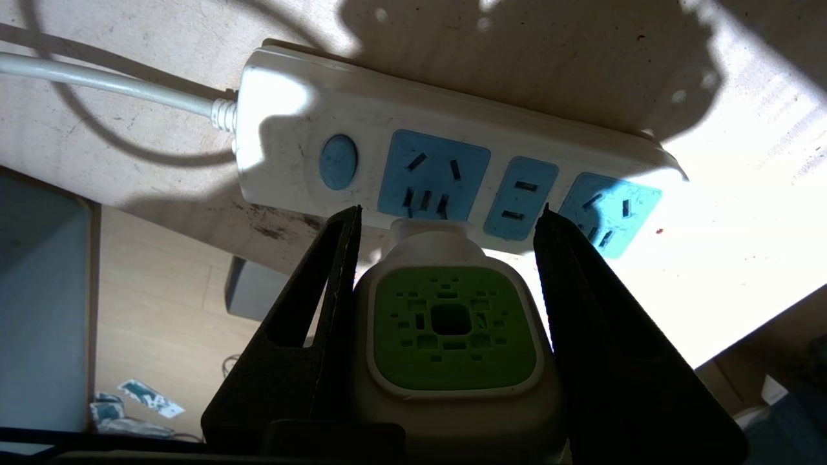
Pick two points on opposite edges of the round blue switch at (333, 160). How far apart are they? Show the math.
Actual span ≈ 1.2 cm
Edge pixels: (320, 158), (356, 166)
Span in pixels = √((356 - 320)² + (166 - 158)²) = 37 px
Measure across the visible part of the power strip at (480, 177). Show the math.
Actual span ≈ 15.1 cm
Edge pixels: (237, 117), (646, 218)
Span in pixels = √((646 - 237)² + (218 - 117)²) = 421 px
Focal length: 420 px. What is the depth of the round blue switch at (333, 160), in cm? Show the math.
Distance from the camera = focal length × actual span / span in pixels = 420 × 1.2 / 37 = 13.6 cm
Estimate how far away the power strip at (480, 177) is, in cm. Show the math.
Distance from the camera = focal length × actual span / span in pixels = 420 × 15.1 / 421 = 15.1 cm
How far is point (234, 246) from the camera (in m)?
0.209
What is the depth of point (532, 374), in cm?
8.1
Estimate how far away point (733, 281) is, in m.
0.215
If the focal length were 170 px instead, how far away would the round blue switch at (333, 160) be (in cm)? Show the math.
Distance from the camera = focal length × actual span / span in pixels = 170 × 1.2 / 37 = 5.5 cm
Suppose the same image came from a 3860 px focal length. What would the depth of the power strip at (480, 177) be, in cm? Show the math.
Distance from the camera = focal length × actual span / span in pixels = 3860 × 15.1 / 421 = 138.4 cm
